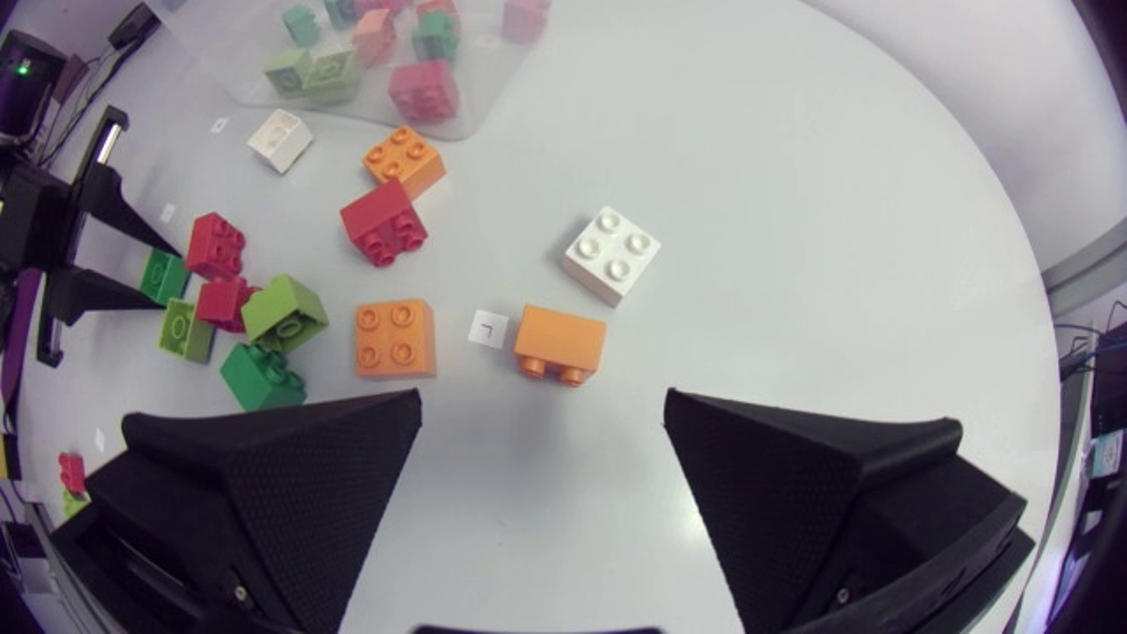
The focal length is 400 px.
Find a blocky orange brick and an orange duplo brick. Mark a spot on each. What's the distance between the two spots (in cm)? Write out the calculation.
Blocky orange brick: pixel (405, 159), depth ≈ 18.4 cm
Orange duplo brick: pixel (560, 337), depth ≈ 14.7 cm
Difference in the image plane ≈ 11.3 cm
Depth difference = 18.4 − 14.7 = 3.7 cm
Distance = √(difference in the image plane² + depth difference²) = √(11.3² + 3.7²) = 11.9 cm
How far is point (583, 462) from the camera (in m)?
0.162
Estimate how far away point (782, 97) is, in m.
0.234
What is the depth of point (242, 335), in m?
0.175
